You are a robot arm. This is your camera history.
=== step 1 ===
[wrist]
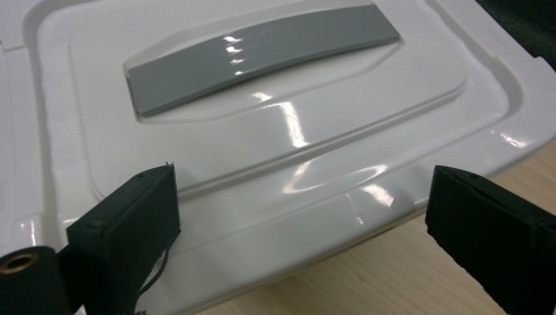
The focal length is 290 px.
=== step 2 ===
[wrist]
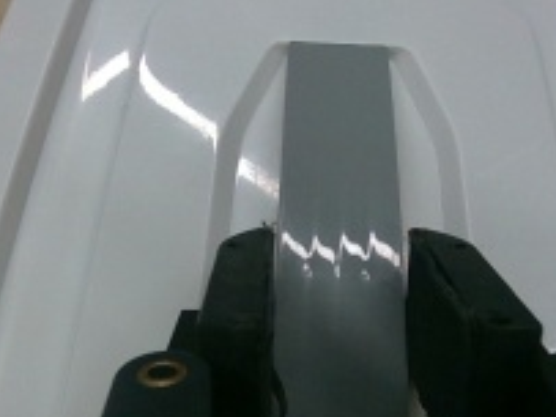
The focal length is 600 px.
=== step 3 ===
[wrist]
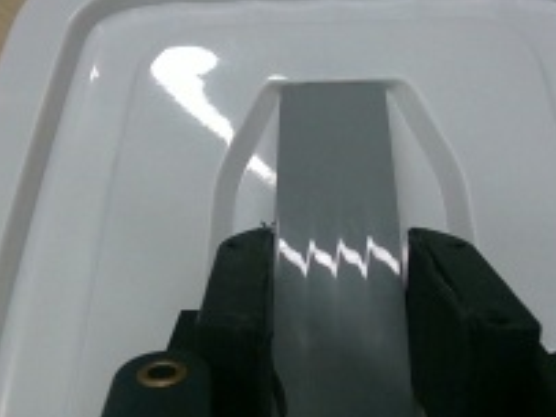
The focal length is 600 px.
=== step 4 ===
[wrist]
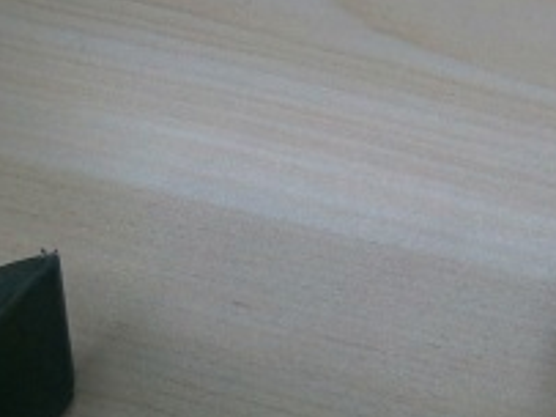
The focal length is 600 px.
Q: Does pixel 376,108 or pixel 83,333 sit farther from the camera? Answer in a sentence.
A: That's pixel 376,108.
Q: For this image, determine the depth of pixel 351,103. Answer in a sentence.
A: Pixel 351,103 sits about 13.3 centimetres away.
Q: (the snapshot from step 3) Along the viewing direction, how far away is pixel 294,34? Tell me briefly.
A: Around 18.6 centimetres.
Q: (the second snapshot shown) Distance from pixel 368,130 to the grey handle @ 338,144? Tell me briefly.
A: About 0.9 centimetres, straight-line.
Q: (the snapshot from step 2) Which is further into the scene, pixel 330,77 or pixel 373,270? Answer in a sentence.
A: The farther one is pixel 330,77.
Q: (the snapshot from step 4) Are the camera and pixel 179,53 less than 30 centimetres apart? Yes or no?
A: yes
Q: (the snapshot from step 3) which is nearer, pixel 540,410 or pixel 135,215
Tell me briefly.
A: Pixel 540,410, by the look of it.
